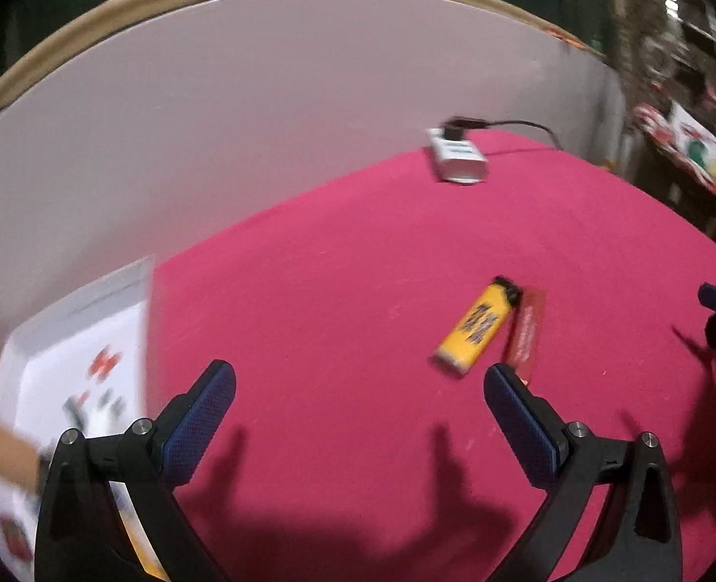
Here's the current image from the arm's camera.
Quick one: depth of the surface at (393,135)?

From where the picture was taken, the surface at (393,135) is about 0.37 metres away.

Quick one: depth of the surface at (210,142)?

From where the picture was taken, the surface at (210,142) is about 0.24 metres away.

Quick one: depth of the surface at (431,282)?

From where the picture was taken, the surface at (431,282) is about 0.22 metres away.

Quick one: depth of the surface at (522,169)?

From where the picture was taken, the surface at (522,169) is about 0.34 metres away.

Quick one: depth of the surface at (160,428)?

From where the picture was taken, the surface at (160,428) is about 0.07 metres away.

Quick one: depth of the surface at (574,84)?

From where the picture was taken, the surface at (574,84) is about 0.60 metres away.

